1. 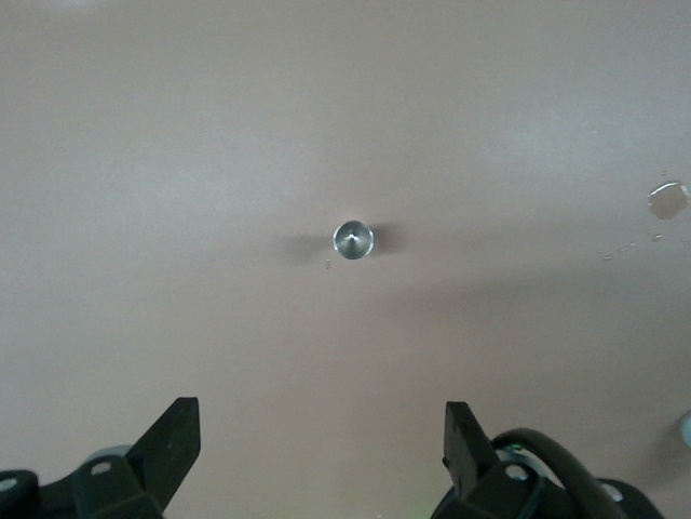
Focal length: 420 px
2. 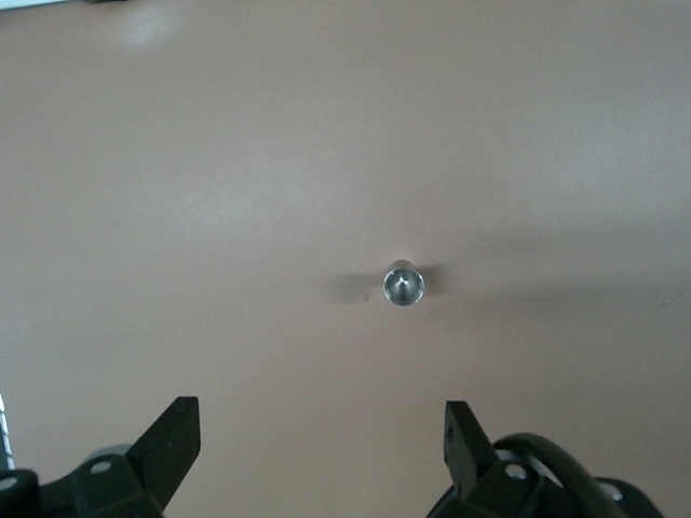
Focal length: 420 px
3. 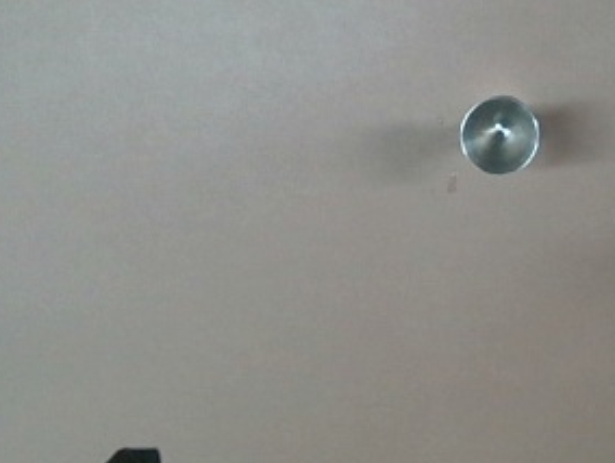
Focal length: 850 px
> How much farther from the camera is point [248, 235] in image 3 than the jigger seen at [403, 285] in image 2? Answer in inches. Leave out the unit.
6.4
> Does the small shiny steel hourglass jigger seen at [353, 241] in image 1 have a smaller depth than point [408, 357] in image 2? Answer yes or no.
Yes.
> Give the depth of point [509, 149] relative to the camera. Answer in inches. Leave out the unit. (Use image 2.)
23.0
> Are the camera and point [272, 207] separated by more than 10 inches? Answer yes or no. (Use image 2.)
Yes.
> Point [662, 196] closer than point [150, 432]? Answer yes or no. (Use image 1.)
No.
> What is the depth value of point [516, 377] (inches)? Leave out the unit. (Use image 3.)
25.5
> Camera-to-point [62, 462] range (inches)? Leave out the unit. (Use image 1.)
26.6
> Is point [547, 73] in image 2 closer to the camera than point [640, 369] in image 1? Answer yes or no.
Yes.
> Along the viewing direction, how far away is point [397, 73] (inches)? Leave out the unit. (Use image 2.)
23.1
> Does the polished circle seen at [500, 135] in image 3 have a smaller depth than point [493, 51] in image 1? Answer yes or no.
Yes.
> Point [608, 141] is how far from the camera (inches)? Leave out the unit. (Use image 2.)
22.5
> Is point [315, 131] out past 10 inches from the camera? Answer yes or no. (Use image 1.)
Yes.
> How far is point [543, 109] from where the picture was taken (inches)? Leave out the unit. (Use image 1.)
23.8
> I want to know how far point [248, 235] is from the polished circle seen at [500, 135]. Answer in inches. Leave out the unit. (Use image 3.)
9.4
